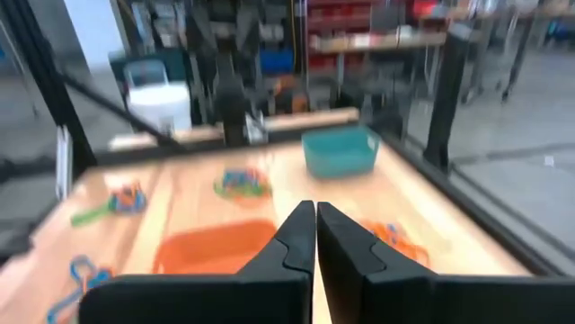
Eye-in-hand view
> Who's farther from the camera here, point (111, 46) or point (112, 157)?
point (111, 46)
> Hey, which is nearer the camera, point (142, 249) or point (292, 130)?
point (142, 249)
> point (399, 139) further from lens than point (526, 167)
Reply YES or NO.
NO
> How much distance separates the camera from point (184, 88) (centimeters)? Roughly is fine.
approx. 250 cm
> Can you measure point (184, 88) to point (399, 139) (centimeters)? Roughly is fine.
approx. 221 cm
